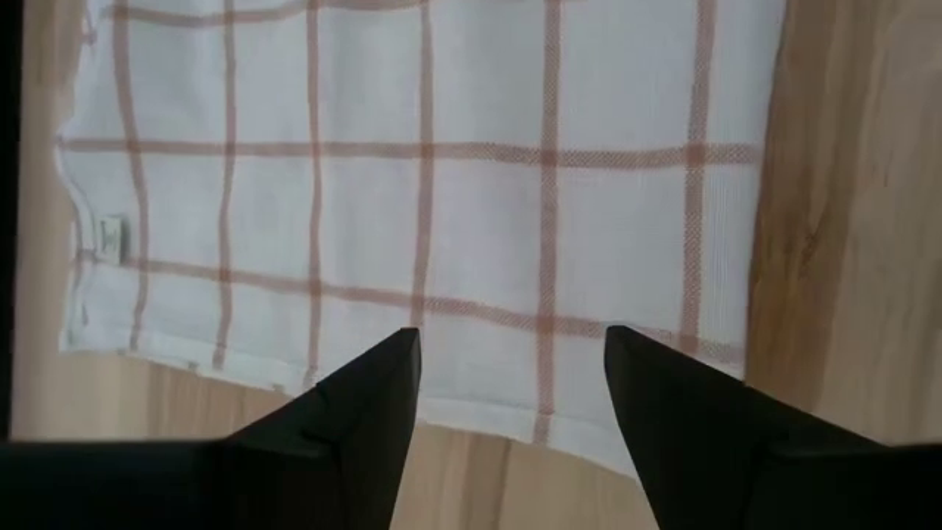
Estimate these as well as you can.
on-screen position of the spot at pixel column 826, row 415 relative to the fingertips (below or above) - Below
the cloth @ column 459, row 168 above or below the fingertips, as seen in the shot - Above
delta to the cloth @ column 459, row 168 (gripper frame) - Left: 17 mm, up: 26 mm, forward: 109 mm
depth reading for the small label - 274 mm
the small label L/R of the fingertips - Left
